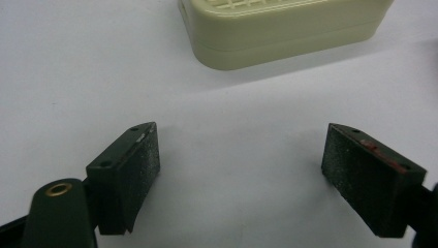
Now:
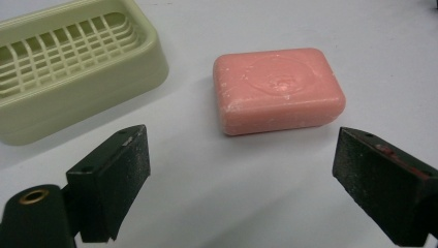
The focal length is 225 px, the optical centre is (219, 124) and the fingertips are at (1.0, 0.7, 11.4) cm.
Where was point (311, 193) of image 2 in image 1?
out of view
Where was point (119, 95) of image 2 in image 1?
[331, 38]
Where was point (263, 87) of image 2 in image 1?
out of view
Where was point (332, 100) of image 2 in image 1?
out of view
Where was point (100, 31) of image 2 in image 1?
out of view
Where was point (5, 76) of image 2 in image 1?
out of view
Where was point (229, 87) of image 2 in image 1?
out of view
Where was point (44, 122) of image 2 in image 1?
[259, 48]
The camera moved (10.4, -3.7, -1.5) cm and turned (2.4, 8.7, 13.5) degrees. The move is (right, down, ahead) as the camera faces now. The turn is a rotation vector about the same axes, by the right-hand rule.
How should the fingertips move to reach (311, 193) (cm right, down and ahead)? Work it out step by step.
Same point in image 1: out of view, so can't triangulate
Estimated depth ≈ 13.0 cm
Right of the camera = (x − centre x) × depth / focal length = (311 − 219) × 13.0 / 225 = 5.3 cm
Down from the camera = (y − centre y) × depth / focal length = (193 − 124) × 13.0 / 225 = 4.0 cm
Offset = (right, down, depth) − fingertips = (5.3, 4.0, 13.0) − (1.0, 0.7, 11.4) = (4.3, 3.3, 1.6) cm
If I closed now, would that point be between the fingertips? no
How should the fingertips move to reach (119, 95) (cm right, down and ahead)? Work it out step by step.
Same point in image 1: (331, 38)
Lens distortion: small
Without the rotation = (331, 38) rotated by (-2.4, -8.7, -13.5) degrees = (270, 35)
Parallax in x = 270 − 119 = 151 px
Pixels from centre = 270 − 219 = 51 px
Depth = (focal length × move right − pixels from centre × move ahead) / parallax = (225 × 10.4 − 51 × (-1.5)) / 151 = (2340 − (-76.5)) / 151 = 2416.5 / 151 = 16.0 cm
Right of the camera = (x − centre x) × depth / focal length = (119 − 219) × 16.0 / 225 = -7.1 cm
Down from the camera = (y − centre y) × depth / focal length = (95 − 124) × 16.0 / 225 = -2.1 cm
Offset = (right, down, depth) − fingertips = (-7.1, -2.1, 16.0) − (1.0, 0.7, 11.4) = (-8.1, -2.8, 4.6) cm
If I closed now, would that point be between the fingertips? no
